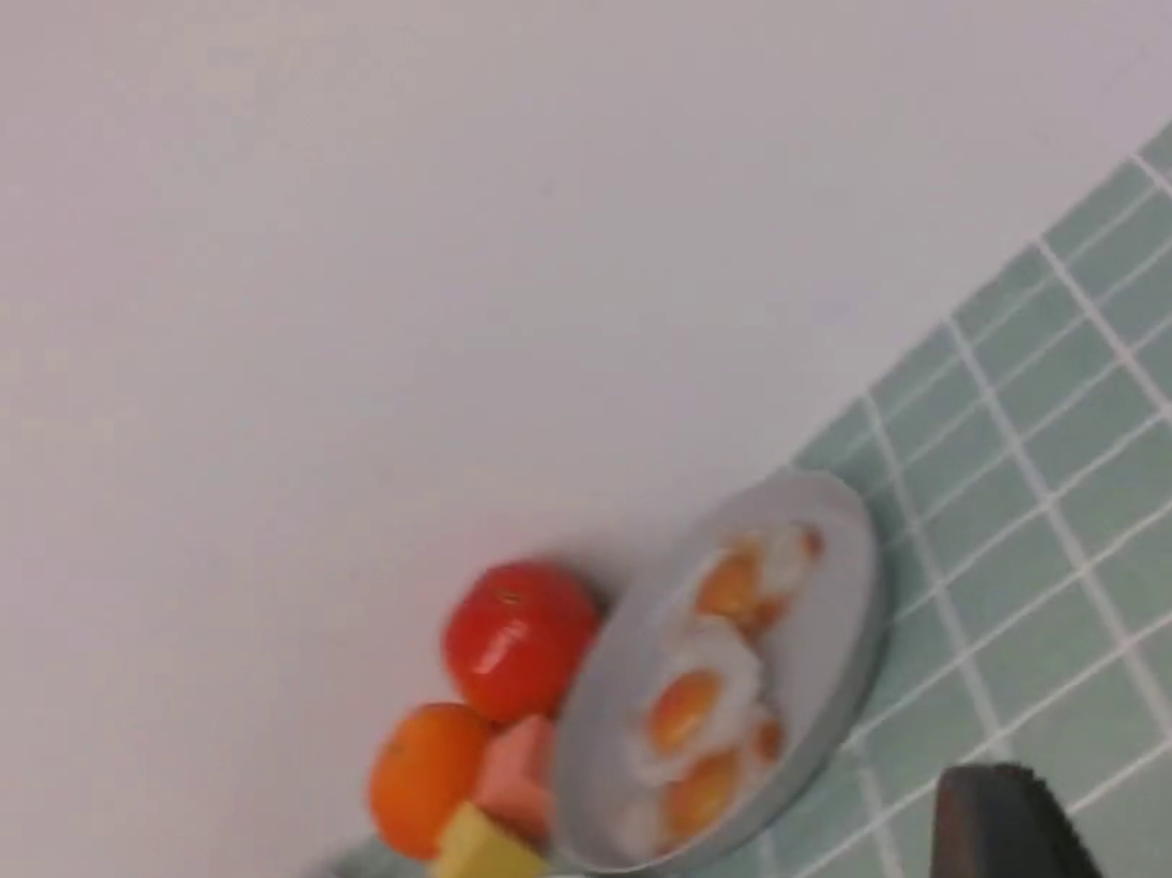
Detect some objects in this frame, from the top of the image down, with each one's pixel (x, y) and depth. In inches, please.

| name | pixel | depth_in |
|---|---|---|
| fried egg | [754, 581] | 22.2 |
| red tomato | [514, 645] | 23.8 |
| fried egg | [705, 701] | 20.7 |
| orange fruit | [429, 766] | 23.9 |
| pink block | [511, 790] | 22.9 |
| orange fruit | [693, 803] | 20.0 |

